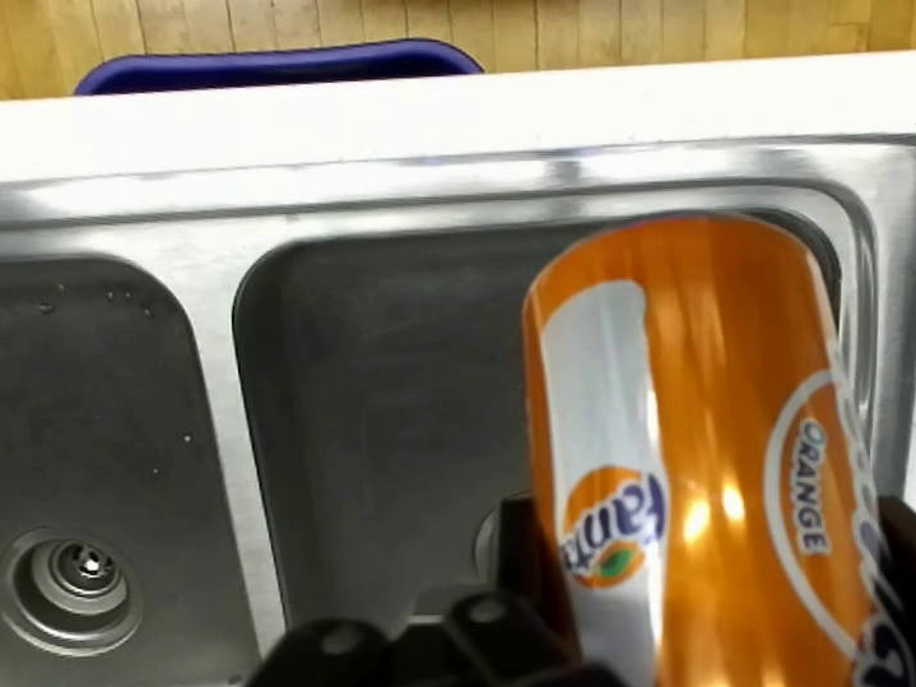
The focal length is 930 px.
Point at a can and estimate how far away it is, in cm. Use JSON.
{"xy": [686, 381], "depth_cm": 14.1}
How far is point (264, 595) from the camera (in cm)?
60.7
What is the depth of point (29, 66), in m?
1.232
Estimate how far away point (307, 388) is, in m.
0.671
